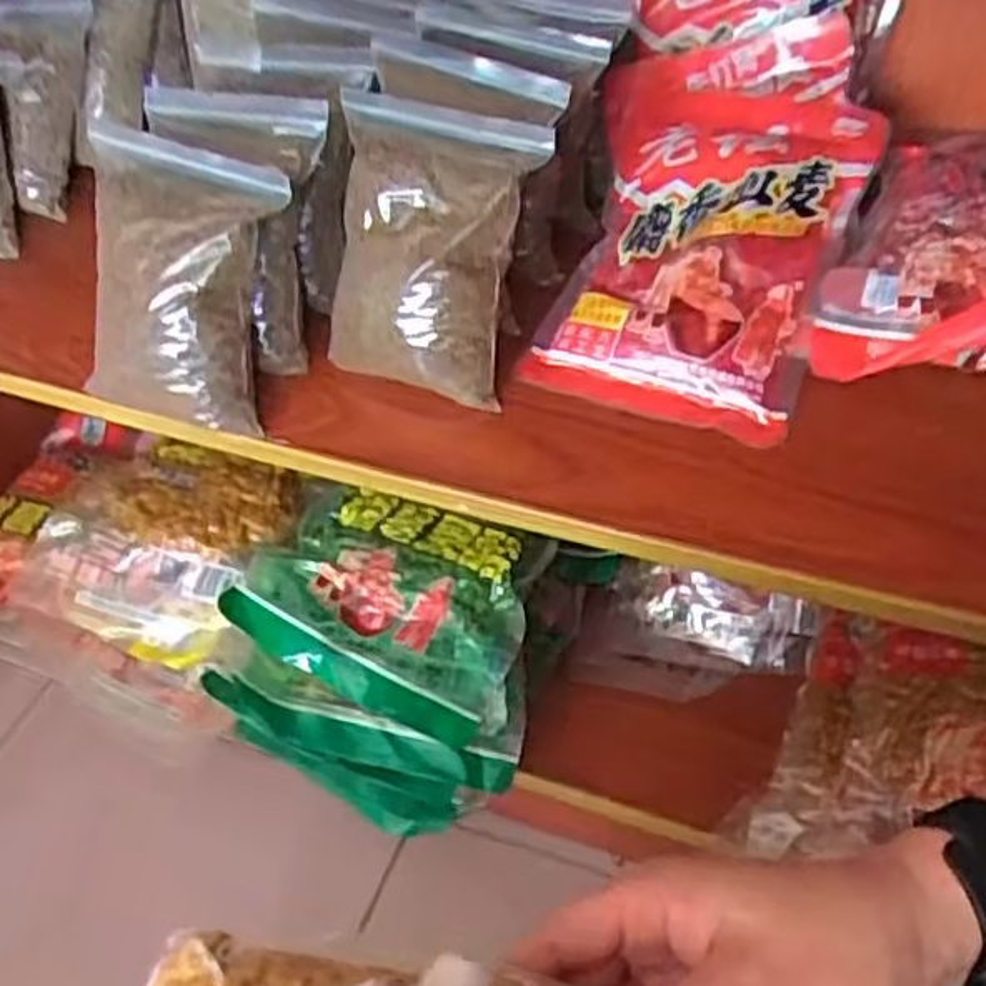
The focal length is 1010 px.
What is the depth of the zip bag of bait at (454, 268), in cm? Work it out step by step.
Edge pixels: (450, 108), (395, 381)
Actual span ≈ 17.0 cm
Apparent span = sqrt((450 - 395)^2 + (381 - 108)^2) = 278 px
Depth = focal length * actual span / apparent span = 1010 * 17.0 / 278 = 61.8 cm
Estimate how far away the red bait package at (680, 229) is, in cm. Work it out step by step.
Edge pixels: (756, 93), (652, 418)
Actual span ≈ 22.1 cm
Apparent span = sqrt((756 - 652)^2 + (418 - 93)^2) = 341 px
Depth = focal length * actual span / apparent span = 1010 * 22.1 / 341 = 65.5 cm
